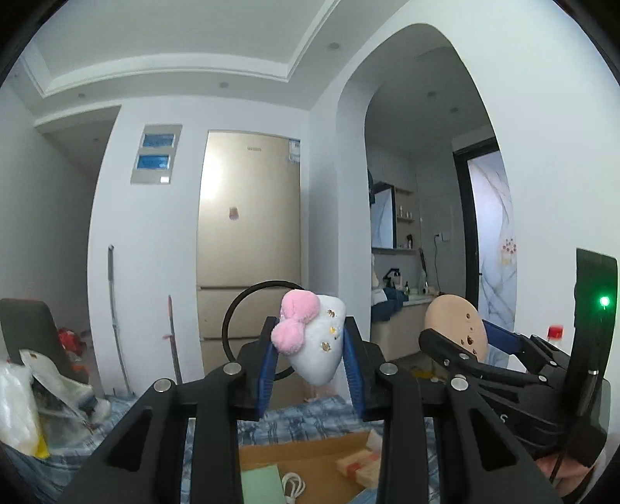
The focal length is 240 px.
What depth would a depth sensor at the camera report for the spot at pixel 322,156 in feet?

about 5 ft

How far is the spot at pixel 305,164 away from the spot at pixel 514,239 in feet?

about 6 ft

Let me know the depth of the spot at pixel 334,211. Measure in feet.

about 5 ft

